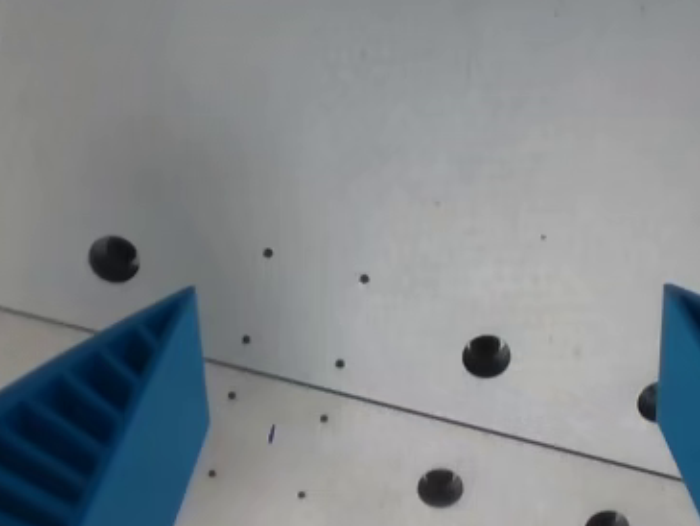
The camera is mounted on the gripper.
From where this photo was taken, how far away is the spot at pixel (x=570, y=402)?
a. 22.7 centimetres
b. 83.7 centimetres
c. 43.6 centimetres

c

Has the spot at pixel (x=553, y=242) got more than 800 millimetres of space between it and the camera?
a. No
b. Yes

a

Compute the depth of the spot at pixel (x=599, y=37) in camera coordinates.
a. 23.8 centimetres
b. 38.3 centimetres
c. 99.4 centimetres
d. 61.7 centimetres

b

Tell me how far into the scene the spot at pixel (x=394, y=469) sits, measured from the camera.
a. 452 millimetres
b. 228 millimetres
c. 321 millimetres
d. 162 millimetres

a

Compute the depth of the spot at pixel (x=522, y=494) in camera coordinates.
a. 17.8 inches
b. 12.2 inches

a

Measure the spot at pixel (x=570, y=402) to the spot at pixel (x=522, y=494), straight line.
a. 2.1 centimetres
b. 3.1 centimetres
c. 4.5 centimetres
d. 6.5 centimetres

c

